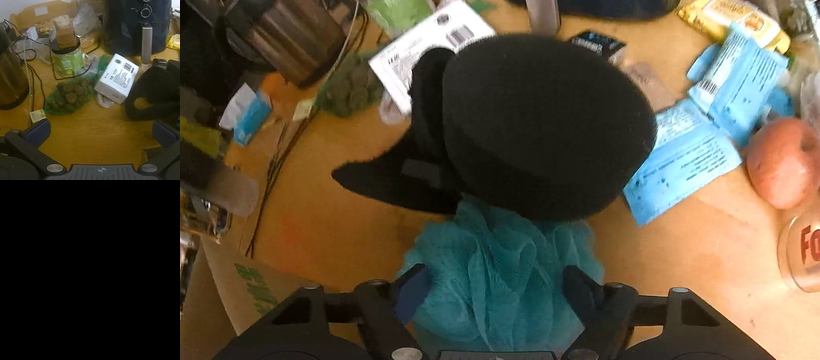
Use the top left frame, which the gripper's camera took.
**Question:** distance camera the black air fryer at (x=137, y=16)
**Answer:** 17.7 in

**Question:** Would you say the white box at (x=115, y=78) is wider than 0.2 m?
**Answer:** no

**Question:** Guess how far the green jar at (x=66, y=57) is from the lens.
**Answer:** 18.1 in

